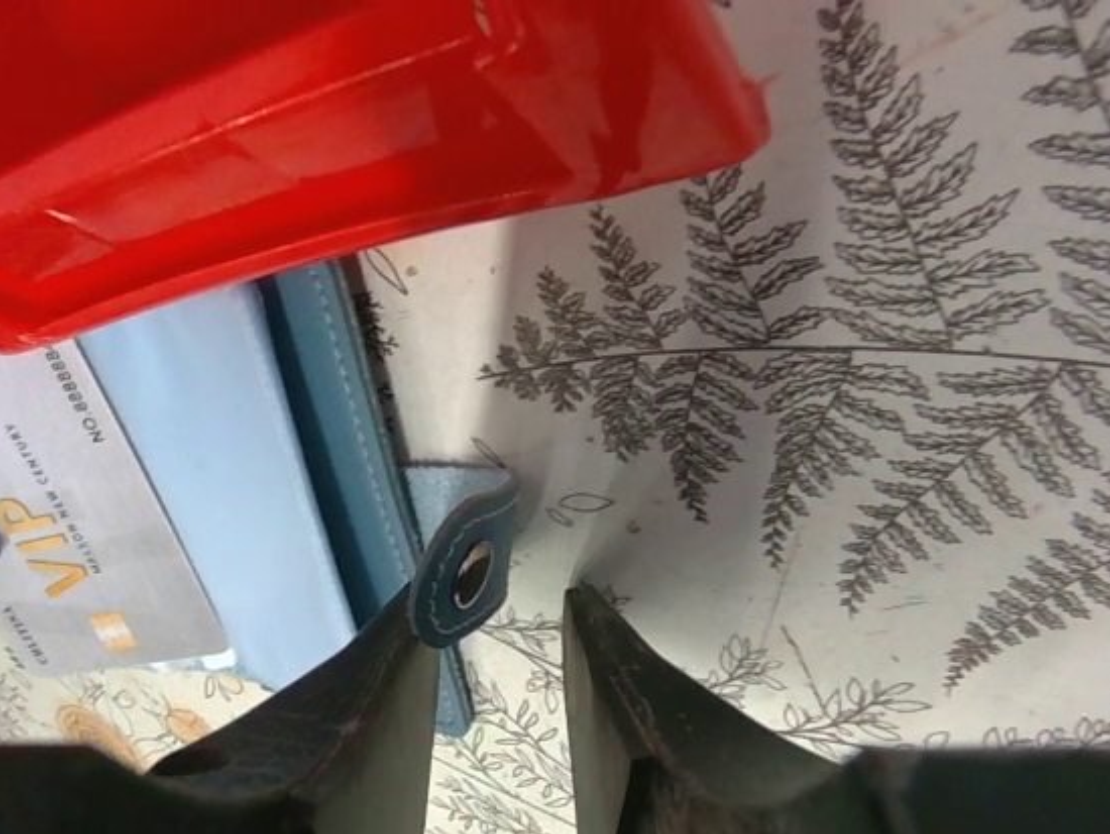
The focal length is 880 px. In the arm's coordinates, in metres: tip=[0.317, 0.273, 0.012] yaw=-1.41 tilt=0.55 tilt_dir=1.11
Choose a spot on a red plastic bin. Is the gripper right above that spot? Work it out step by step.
Red plastic bin: pixel (202, 120)
Going straight down, the gripper lands at: (500, 601)
Offset right in the picture ~ -0.009 m
Offset up in the picture ~ 0.082 m
Picture right, in the arm's axes = (cos(yaw), sin(yaw)) = (cos(-1.41), sin(-1.41)) = (0.160, -0.987)
Picture up, in the arm's axes = (-sin(yaw), cos(yaw)) = (0.987, 0.160)
Move = offset right * picture right + offset up * picture up = -0.009 * (0.160, -0.987) + 0.082 * (0.987, 0.160) = (0.079, 0.022) m
Target = tip + move = (0.317, 0.273) + (0.079, 0.022) = (0.396, 0.295) m
Length of the move = sqrt(0.079**2 + 0.022**2) = 0.082 m
Lined up (within 0.02 m)? 0.082 >= 0.02, so no
